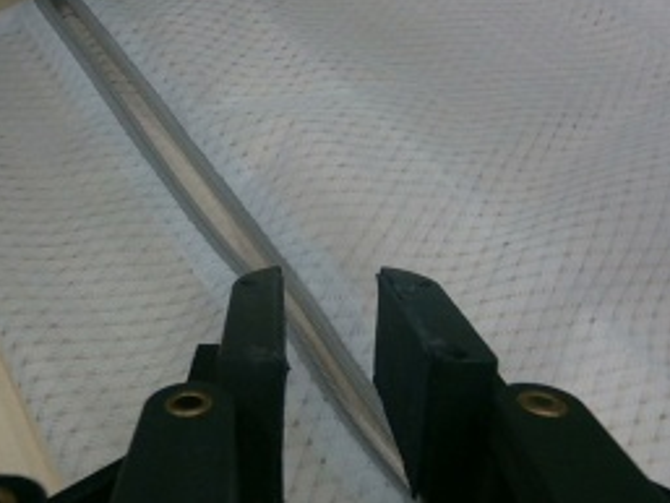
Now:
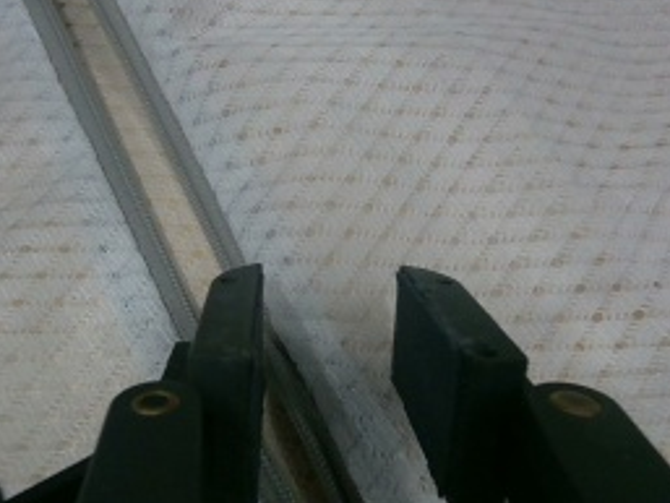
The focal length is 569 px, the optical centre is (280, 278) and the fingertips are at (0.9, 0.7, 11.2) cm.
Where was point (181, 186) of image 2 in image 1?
[218, 200]
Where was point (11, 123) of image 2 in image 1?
[101, 158]
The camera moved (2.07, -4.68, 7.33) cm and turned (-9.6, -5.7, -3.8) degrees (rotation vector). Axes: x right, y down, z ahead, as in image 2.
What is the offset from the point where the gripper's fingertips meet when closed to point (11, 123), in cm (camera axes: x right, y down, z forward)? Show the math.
In image 1: (101, 158)
Lens distortion: small
Without the rotation = (101, 158) rotated by (9.6, 5.7, 3.8) degrees = (166, 48)
Disparity in x = 166 − 11 = 155 px
Pixels from centre = 166 − 280 = -114 px
Depth = (focal length × move right − pixels from centre × move ahead) ÷ disparity = (569 × 2.07 − (-114) × 7.33) ÷ 155 = (1177.83 − (-835.62)) ÷ 155 = 2013.45 ÷ 155 = 13.0 cm
Right of the camera = (x − centre x) × depth ÷ focal length = (11 − 280) × 13.0 ÷ 569 = -6.1 cm
Down from the camera = (y − centre y) × depth ÷ focal length = (123 − 278) × 13.0 ÷ 569 = -3.5 cm
From the fingertips = (right, down, depth) − fingertips = (-6.1, -3.5, 13.0) − (0.9, 0.7, 11.2) = (-7.0, -4.2, 1.8) cm
Between the fingers? no
